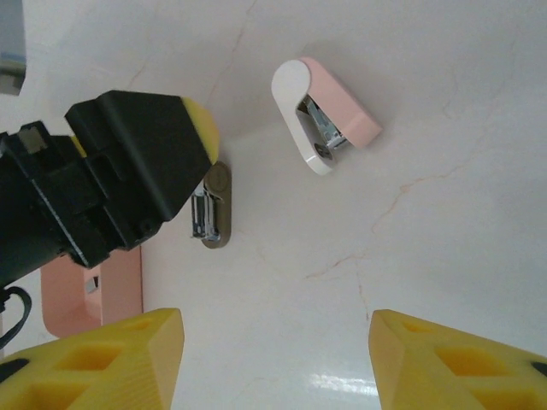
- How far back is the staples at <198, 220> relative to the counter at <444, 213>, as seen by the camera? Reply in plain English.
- I'd say 0.081 meters.
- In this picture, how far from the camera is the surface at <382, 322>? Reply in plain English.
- 0.084 meters, roughly.
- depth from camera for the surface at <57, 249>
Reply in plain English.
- Maybe 0.154 meters.
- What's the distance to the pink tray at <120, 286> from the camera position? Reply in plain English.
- It's about 0.303 meters away.
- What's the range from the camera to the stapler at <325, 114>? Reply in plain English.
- About 0.184 meters.
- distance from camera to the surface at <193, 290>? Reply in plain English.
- Maybe 0.281 meters.
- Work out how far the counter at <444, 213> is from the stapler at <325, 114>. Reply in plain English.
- Best guess: 0.081 meters.
